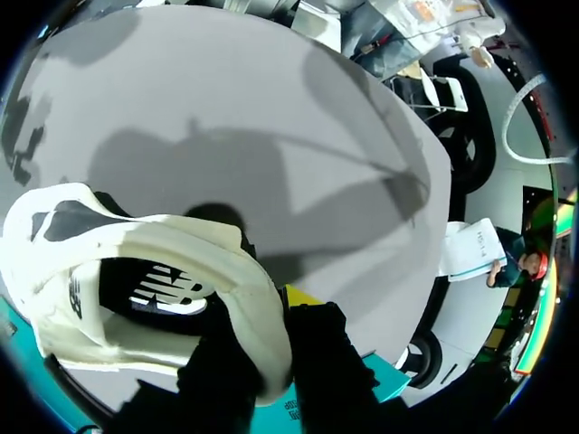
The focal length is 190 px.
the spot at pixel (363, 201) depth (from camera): 28 centimetres
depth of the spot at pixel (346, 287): 28 centimetres
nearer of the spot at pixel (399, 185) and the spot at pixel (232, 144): the spot at pixel (232, 144)
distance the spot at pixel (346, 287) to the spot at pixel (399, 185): 22 centimetres
